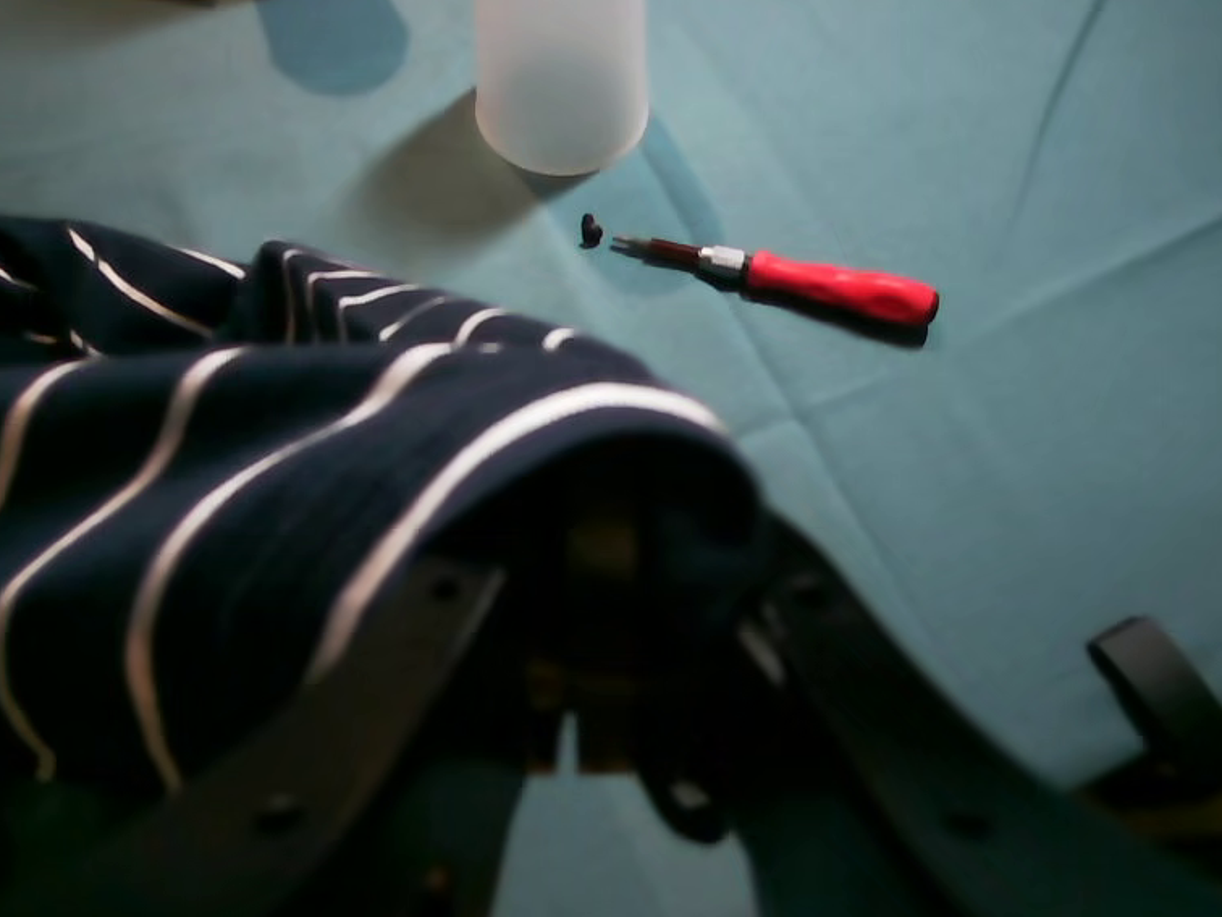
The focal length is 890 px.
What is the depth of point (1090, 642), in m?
0.330
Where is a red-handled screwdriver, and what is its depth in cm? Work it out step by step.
Pixel: (888, 298)
Edge pixels: (625, 236), (936, 310)
Span in pixels = √((936 − 625)² + (310 − 236)²) = 320 px
Real span ≈ 14.0 cm
Distance from the camera = focal length × real span / span in pixels = 890 × 14.0 / 320 = 38.9 cm
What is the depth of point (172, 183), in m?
0.399
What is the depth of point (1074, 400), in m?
0.378
